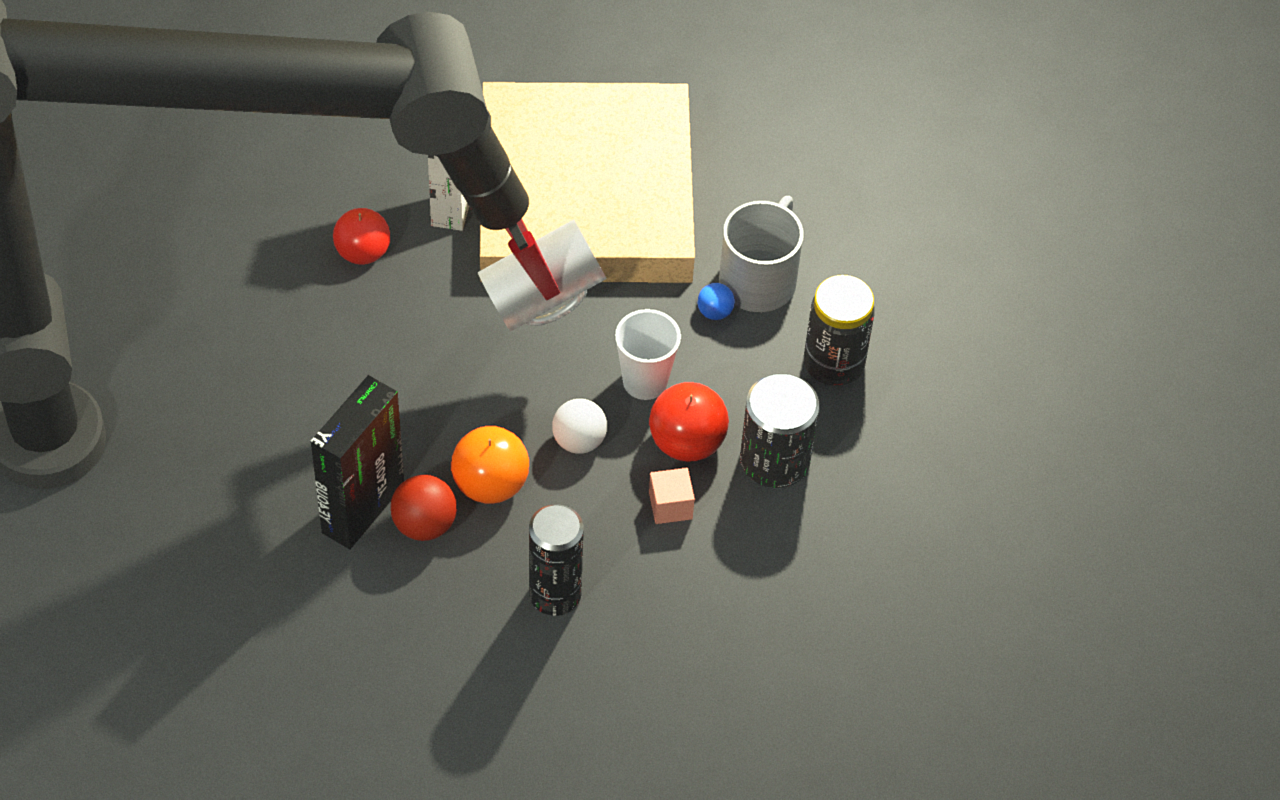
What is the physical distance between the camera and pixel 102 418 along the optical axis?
277.4 centimetres

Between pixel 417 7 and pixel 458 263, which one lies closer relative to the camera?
pixel 458 263

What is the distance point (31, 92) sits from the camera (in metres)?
2.31

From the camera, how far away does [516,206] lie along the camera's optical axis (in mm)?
2627

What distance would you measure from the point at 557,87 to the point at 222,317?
0.47 m

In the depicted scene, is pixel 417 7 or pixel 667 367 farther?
pixel 417 7

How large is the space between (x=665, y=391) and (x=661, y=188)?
28.3 centimetres

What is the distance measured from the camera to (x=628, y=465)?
9.177 ft

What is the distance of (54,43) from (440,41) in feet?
1.19

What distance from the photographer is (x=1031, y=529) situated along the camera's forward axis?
9.086 feet

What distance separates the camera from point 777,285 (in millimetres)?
2881

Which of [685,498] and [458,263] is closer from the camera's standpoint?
[685,498]

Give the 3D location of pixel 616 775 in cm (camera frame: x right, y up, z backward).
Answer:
(-2.3, -36.3, -259.5)

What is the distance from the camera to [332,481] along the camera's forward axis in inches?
103.69

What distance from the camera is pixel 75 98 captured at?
2334 mm

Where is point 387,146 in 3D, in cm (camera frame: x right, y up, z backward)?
(-28.5, 28.6, -302.9)

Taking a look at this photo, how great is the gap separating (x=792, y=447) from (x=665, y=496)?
0.14 meters
